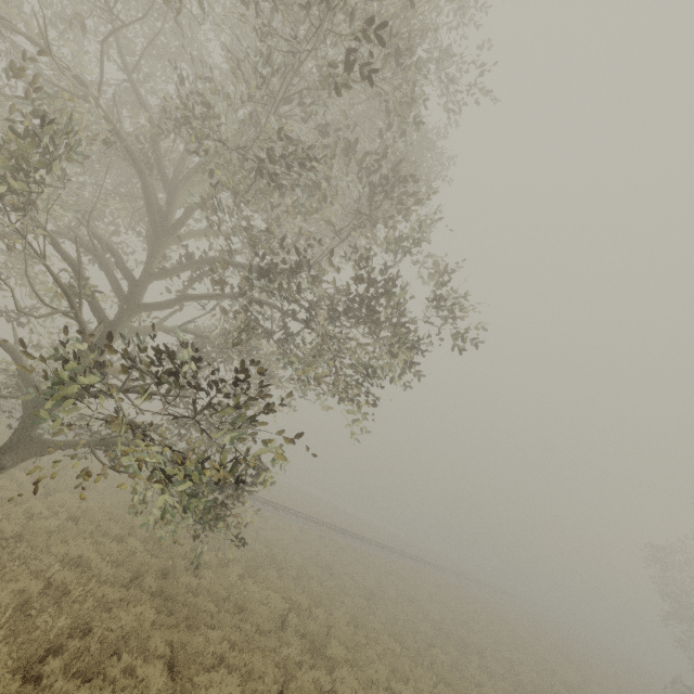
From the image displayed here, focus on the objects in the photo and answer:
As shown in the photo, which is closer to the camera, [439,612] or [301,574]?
[301,574]

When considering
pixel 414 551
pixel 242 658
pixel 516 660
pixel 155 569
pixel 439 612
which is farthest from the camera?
pixel 414 551

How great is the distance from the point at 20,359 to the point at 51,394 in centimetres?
459

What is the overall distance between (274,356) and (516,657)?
79.9 ft

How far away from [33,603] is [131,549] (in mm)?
4736

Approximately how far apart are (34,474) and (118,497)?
3.14 metres

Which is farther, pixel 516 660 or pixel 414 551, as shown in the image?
pixel 414 551

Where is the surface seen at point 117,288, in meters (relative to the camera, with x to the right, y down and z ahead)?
(-6.01, -1.52, 9.09)

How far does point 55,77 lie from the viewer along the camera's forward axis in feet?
30.5

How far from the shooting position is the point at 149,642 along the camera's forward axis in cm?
730

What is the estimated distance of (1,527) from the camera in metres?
8.49

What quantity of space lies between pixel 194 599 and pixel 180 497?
11.0ft

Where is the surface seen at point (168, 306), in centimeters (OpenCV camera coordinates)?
(-471, -107, 917)

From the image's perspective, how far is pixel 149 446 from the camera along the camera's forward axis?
4898mm

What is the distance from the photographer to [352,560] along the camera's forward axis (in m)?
23.5

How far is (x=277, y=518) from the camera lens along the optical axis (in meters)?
24.7

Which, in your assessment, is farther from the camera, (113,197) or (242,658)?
(113,197)

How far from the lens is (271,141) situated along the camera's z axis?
563cm

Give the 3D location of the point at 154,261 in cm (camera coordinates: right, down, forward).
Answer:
(-509, -225, 917)

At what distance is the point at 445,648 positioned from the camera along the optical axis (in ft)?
50.6

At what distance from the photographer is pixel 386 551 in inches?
1298

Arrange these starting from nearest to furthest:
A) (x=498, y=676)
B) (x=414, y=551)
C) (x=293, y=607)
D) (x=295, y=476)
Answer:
(x=293, y=607) < (x=498, y=676) < (x=414, y=551) < (x=295, y=476)
